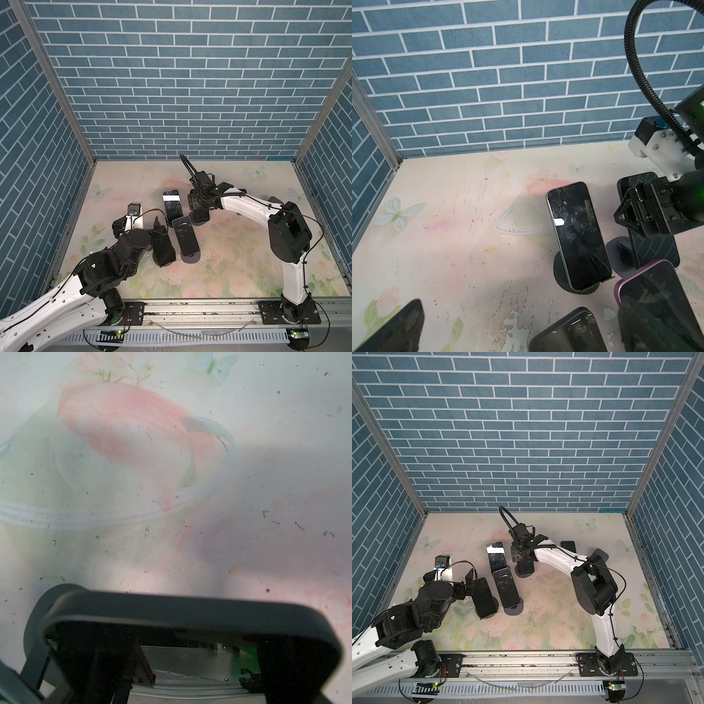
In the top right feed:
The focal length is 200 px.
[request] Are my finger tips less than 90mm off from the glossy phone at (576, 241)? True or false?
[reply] false
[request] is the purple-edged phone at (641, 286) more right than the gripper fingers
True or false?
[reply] true
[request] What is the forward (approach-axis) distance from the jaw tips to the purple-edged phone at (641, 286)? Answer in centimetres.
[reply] 7.7cm
